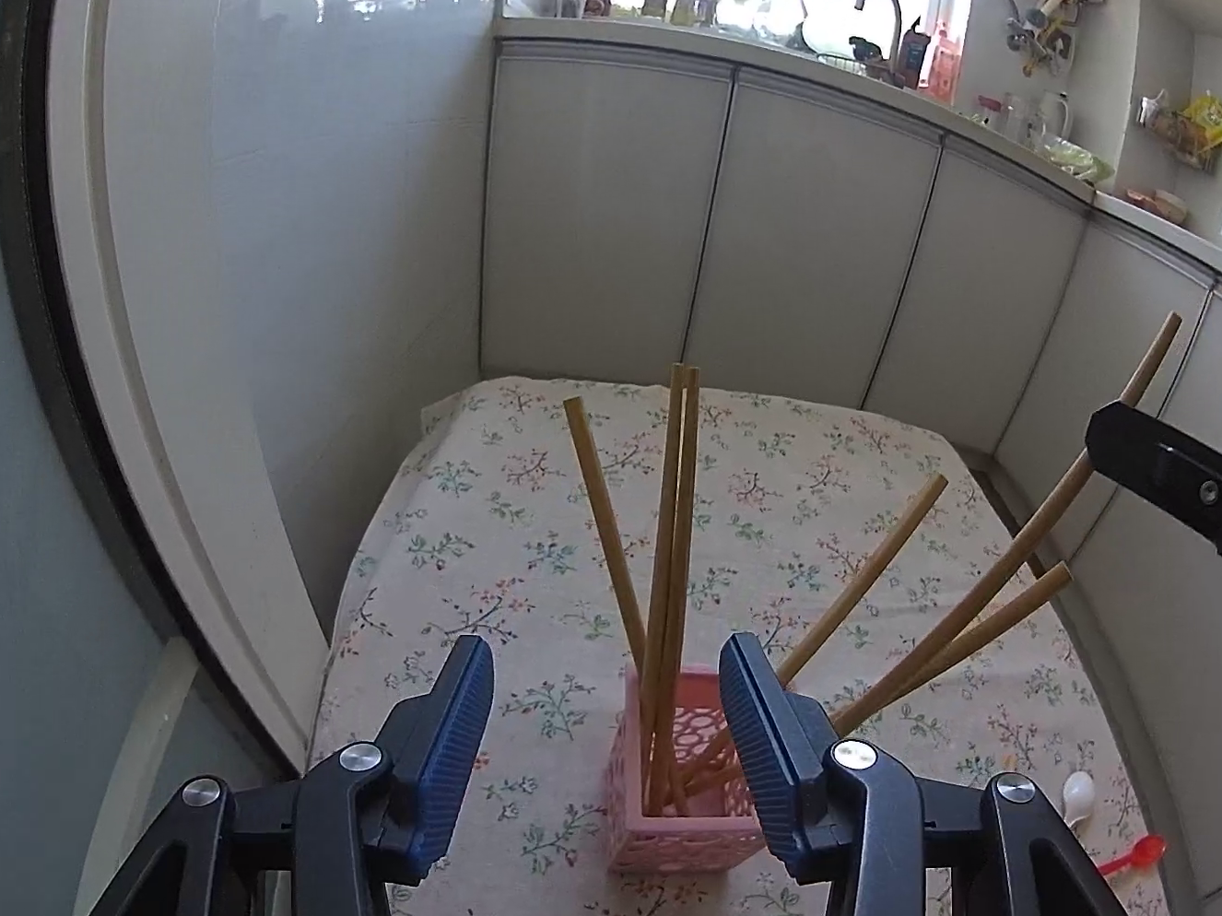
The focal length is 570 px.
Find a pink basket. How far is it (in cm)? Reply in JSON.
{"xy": [721, 834], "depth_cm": 18.8}
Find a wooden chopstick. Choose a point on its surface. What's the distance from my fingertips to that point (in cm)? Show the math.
Where the fingertips would meet: pixel (607, 649), depth ≈ 13.1 cm
Wooden chopstick: pixel (577, 417), depth ≈ 21.1 cm
Ahead = object depth - fingertip depth = 21.1 - 13.1 = 8.0 cm
Right of the fingertips ≈ -1.1 cm
Down from the fingertips ≈ -6.6 cm
Distance = √(ahead² + right² + down²) = √(8.0² + (-1.1)² + (-6.6)²) = 10.4 cm
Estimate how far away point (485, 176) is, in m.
0.876
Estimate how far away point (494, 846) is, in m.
0.251
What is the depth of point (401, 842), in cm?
6.3
